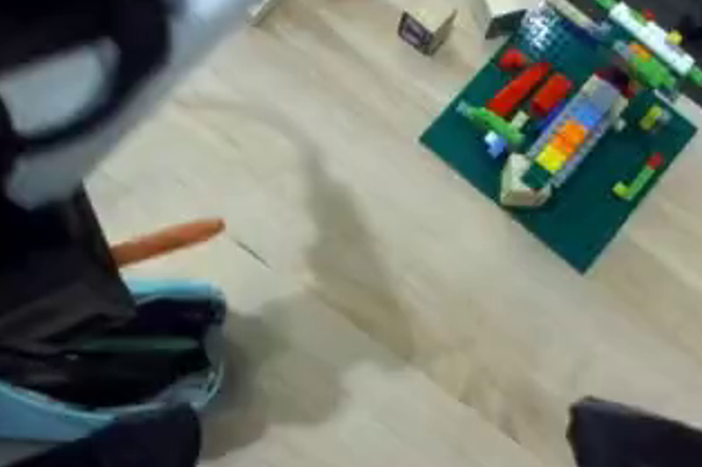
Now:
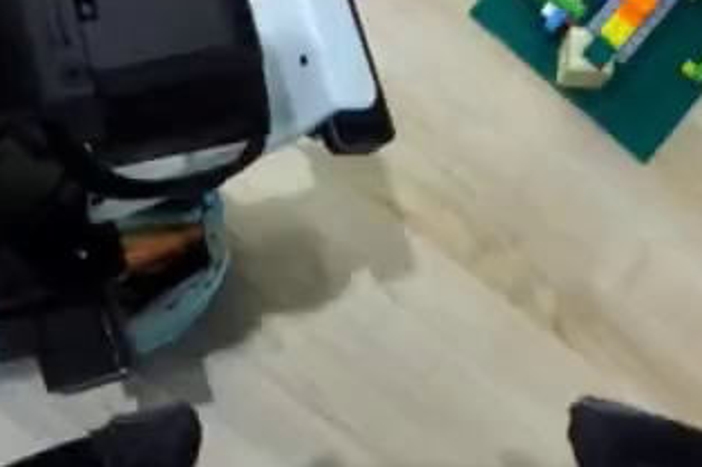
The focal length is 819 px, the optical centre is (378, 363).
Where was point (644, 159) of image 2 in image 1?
[583, 270]
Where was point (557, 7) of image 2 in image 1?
[499, 136]
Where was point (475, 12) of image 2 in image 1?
[424, 139]
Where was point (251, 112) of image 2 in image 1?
moved
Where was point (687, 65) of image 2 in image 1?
[618, 187]
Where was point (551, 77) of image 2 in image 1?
[494, 196]
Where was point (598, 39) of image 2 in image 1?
[535, 165]
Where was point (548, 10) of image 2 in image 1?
[491, 138]
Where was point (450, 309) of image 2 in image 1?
[406, 410]
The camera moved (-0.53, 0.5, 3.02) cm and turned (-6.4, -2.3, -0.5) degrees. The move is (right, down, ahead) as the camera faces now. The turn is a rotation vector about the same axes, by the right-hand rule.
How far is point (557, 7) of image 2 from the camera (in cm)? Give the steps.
Same point in image 1: (499, 136)
Lens distortion: small
With the camera's turn undone = (499, 136) rotated by (6.4, 2.3, 0.5) degrees = (541, 33)
Parallax in y = 33 - 7 = 26 px
Pixels from centre = 33 - 363 = -330 px
Depth = (focal length * move down - pixels from centre * move ahead) / parallax = (819 * 0.5 - (-330) * 3.02) / 26 = (409.5 - (-996.6)) / 26 = 1406.1 / 26 = 54.1 cm
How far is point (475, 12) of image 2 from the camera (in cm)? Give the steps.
Same point in image 1: (424, 139)
Lens distortion: small
With the camera's turn undone = (424, 139) rotated by (6.4, 2.3, 0.5) degrees = (462, 37)
Parallax in y = 37 - 12 = 25 px
Pixels from centre = 37 - 363 = -326 px
Depth = (focal length * move down - pixels from centre * move ahead) / parallax = (819 * 0.5 - (-326) * 3.02) / 25 = (409.5 - (-984.52)) / 25 = 1394.02 / 25 = 55.8 cm
